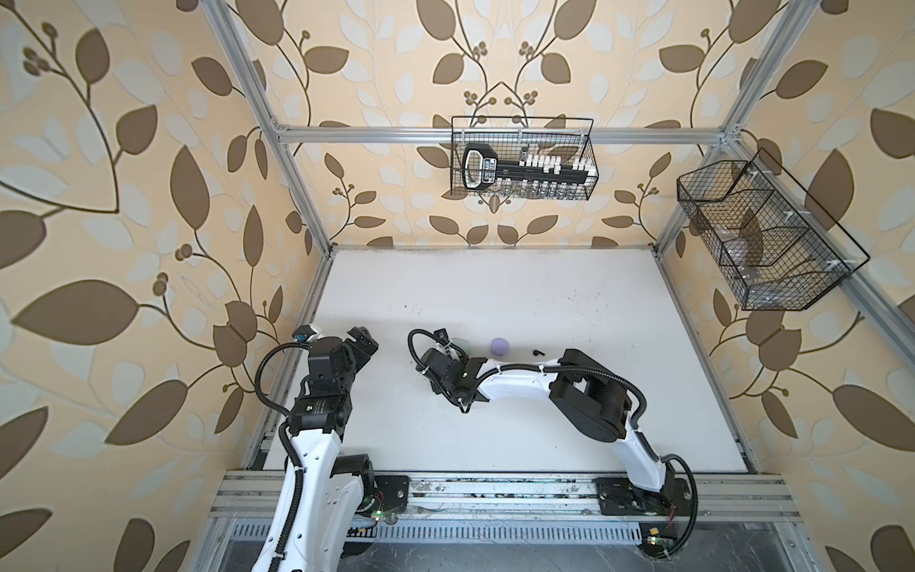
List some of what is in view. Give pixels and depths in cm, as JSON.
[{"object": "purple round earbud case", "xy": [499, 346], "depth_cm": 97.3}]
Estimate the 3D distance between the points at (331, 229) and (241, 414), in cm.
63.6
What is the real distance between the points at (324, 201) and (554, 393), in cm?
95.6
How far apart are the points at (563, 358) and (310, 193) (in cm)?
93.7
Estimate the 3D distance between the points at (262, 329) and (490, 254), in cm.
71.6
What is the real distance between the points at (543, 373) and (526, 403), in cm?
7.1
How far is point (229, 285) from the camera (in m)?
0.793
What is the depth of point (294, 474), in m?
0.476
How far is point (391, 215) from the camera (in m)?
1.154
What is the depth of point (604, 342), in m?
0.998
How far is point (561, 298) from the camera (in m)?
1.089
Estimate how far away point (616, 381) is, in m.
0.481
